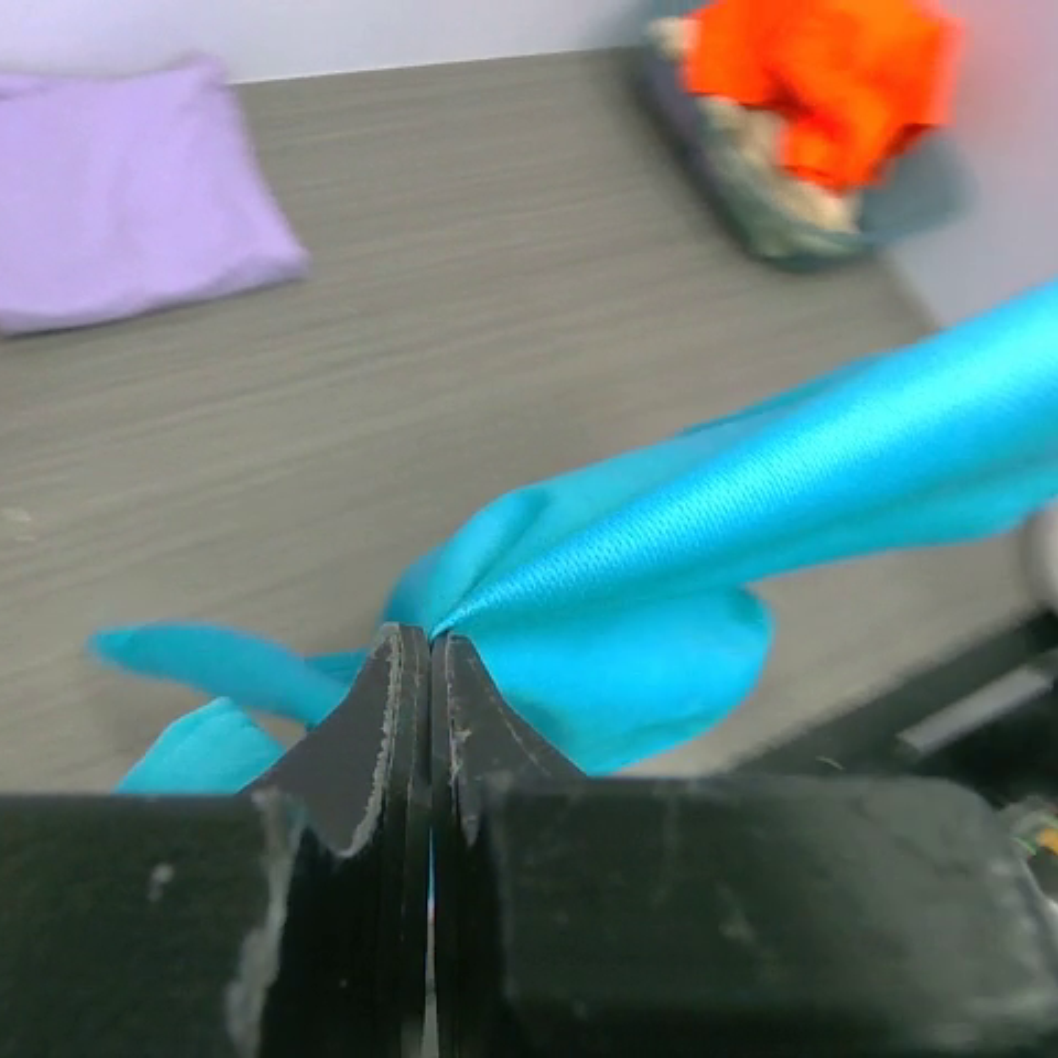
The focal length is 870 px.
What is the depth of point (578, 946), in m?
0.030
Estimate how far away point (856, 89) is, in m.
0.752
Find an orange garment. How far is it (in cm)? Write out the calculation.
Pixel: (854, 71)
Edge pixels: (717, 95), (948, 95)
Span in the image = 948 − 717 = 231 px
Actual span ≈ 19.9 cm
Distance = focal length × actual span ÷ span in the image = 870 × 19.9 ÷ 231 = 74.9 cm
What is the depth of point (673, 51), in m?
0.807
